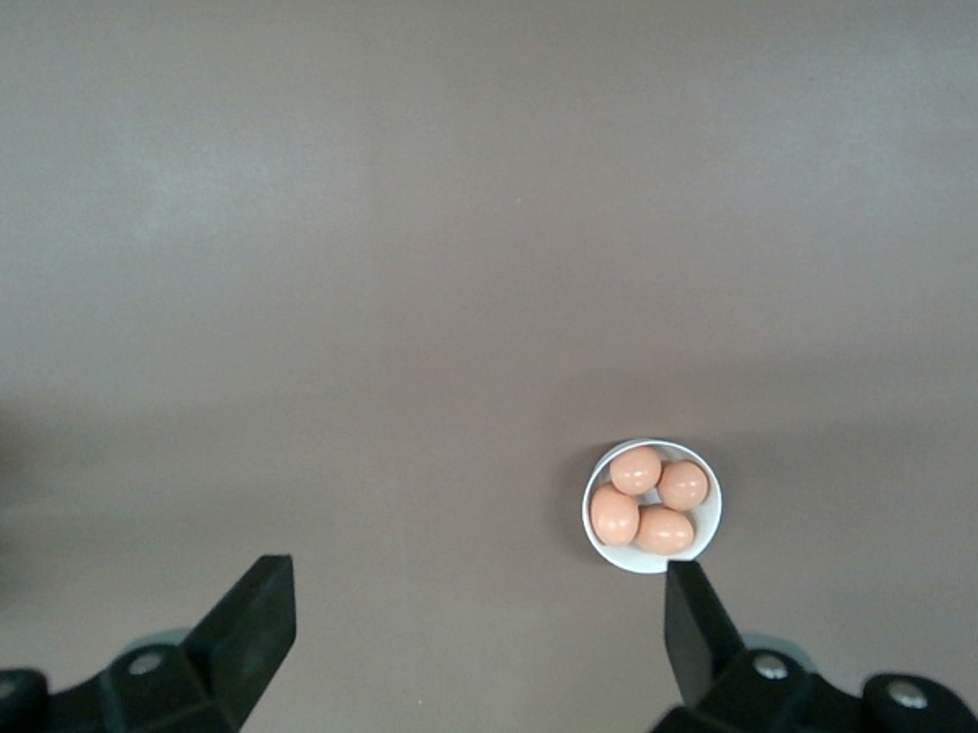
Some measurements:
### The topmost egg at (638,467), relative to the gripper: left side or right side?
Right!

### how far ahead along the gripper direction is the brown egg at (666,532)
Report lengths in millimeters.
351 mm or so.

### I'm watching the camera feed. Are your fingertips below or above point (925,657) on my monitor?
The fingertips appear above point (925,657) in the picture.

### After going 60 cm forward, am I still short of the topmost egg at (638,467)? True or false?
false

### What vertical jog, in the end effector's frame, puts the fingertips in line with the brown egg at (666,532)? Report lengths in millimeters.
The gripper's vertical error to the brown egg at (666,532), expressed in its own frame, is 141 mm down.

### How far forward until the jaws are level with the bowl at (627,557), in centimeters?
About 36.1 cm.

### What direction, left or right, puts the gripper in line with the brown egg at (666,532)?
Right, that's it.

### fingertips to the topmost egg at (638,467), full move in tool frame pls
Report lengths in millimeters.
It's 107 mm to the right, 85 mm down and 353 mm forward in the gripper's frame.

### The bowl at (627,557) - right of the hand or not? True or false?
true

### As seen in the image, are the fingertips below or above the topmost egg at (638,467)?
In the image, the fingertips are below the topmost egg at (638,467).

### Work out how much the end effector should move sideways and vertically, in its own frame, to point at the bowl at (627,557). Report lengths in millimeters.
To center the bowl at (627,557) on the tool axis, the gripper moves 100 mm to the right and 167 mm down.

